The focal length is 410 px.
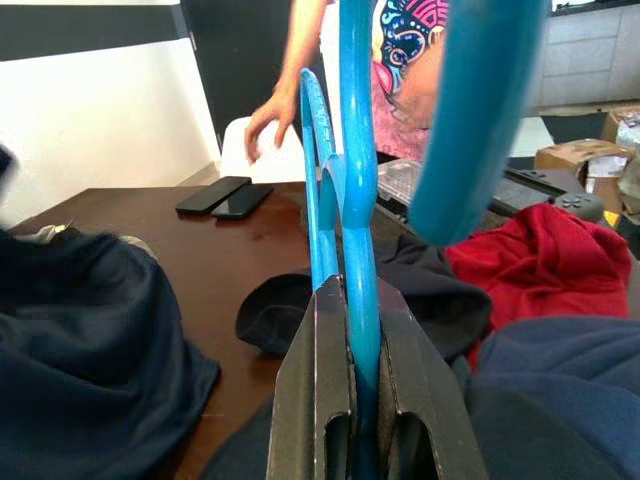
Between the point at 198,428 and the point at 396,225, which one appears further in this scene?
the point at 396,225

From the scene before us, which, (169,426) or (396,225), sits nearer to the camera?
(169,426)

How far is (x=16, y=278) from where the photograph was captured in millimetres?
311

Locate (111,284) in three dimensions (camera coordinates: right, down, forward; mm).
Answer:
(-172, 42, 335)

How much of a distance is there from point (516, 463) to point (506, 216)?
369 mm

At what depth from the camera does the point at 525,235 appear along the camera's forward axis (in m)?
0.398

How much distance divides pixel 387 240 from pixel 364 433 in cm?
40.2

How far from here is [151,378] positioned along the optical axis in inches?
11.34

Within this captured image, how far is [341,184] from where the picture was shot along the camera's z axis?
0.281 feet

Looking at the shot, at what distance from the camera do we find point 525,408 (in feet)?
0.634

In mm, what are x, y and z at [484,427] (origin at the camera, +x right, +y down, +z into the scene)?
(77, 91, 189)

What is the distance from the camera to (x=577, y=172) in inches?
56.65

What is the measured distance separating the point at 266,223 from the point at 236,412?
34.7cm

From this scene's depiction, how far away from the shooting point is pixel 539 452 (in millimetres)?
169

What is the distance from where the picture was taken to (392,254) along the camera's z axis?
40.0 centimetres

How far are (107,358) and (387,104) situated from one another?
2.324ft

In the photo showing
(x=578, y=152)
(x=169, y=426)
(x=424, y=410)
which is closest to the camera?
(x=424, y=410)

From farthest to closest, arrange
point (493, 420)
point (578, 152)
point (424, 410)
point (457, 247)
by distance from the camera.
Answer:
point (578, 152) → point (457, 247) → point (493, 420) → point (424, 410)

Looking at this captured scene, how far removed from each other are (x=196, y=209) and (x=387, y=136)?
414 mm

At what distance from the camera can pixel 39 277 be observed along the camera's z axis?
0.322m

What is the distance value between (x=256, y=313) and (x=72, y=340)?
14.7cm

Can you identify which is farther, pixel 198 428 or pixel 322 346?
pixel 198 428

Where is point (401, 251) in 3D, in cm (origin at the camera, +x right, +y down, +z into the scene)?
(8.1, 1.8, 40.1)
